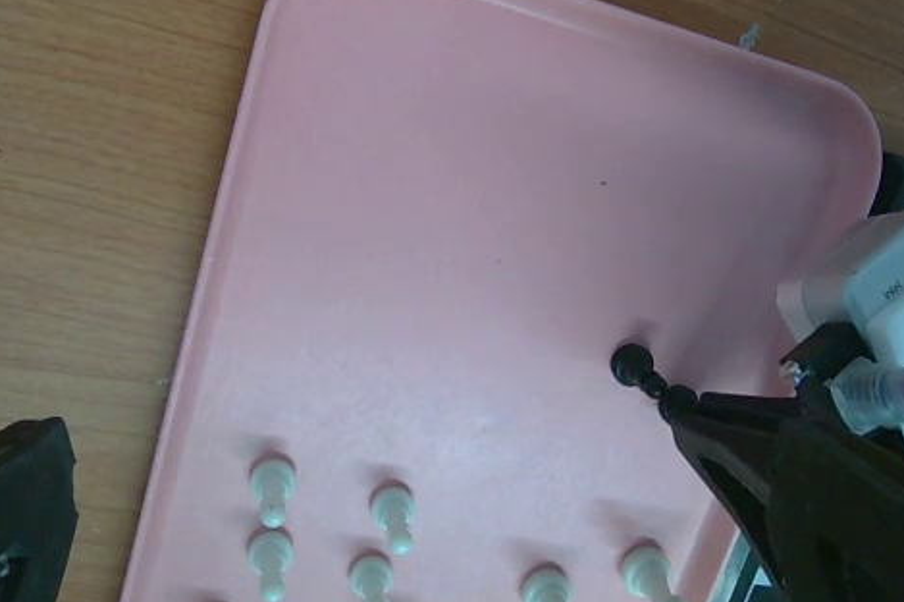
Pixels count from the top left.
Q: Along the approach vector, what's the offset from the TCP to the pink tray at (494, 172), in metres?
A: 0.160 m
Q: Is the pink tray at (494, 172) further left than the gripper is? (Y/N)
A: N
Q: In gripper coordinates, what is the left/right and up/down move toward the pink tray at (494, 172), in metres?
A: 0.024 m right, then 0.028 m down
